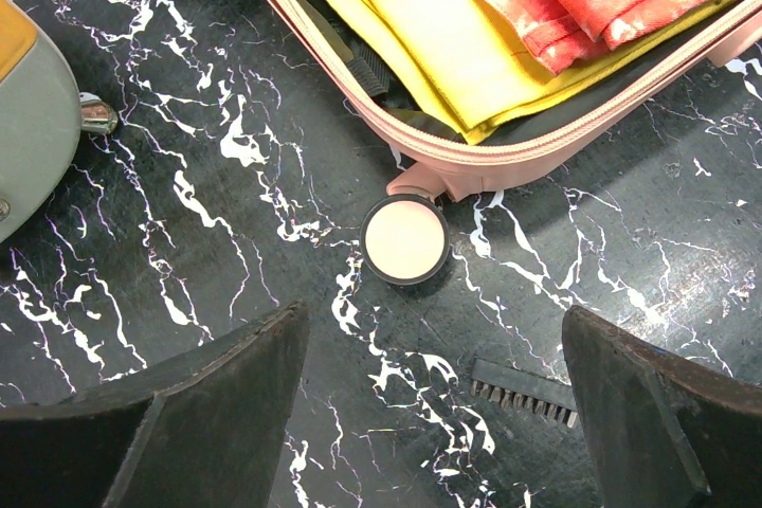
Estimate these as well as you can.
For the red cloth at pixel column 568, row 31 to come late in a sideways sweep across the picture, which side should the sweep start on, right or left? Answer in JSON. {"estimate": "left"}
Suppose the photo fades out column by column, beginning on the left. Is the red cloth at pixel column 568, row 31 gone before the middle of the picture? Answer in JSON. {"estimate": "no"}
